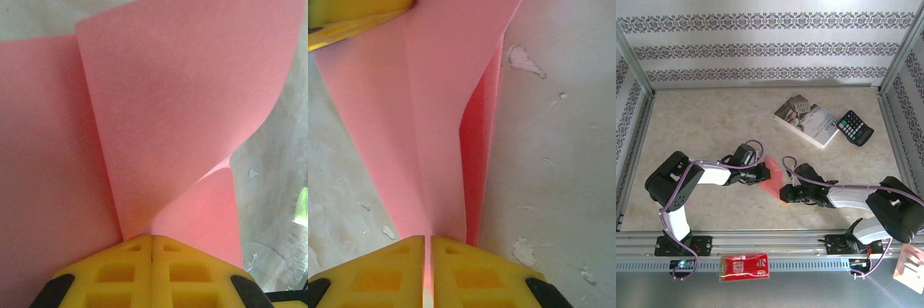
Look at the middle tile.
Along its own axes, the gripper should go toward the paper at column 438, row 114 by 0.3 centimeters right and 4.1 centimeters up.
